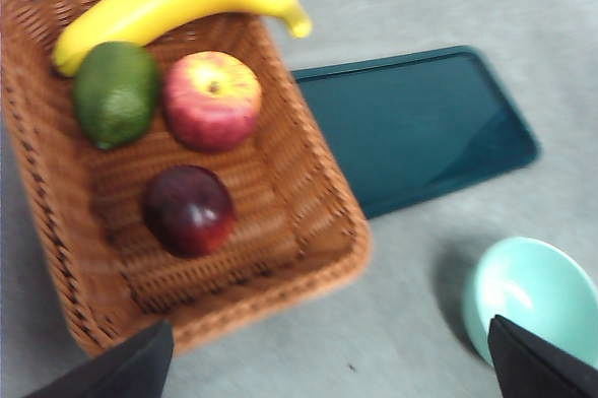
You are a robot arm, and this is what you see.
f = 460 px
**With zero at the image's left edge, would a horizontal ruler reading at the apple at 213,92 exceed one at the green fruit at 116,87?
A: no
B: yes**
B: yes

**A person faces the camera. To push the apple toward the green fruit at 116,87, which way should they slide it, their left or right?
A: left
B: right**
B: right

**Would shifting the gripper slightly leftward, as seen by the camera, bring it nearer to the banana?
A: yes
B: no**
A: yes

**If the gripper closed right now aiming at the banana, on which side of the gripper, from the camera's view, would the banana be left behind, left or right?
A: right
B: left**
B: left

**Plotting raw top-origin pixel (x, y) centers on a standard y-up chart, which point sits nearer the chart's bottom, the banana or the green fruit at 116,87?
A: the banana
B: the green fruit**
A: the banana

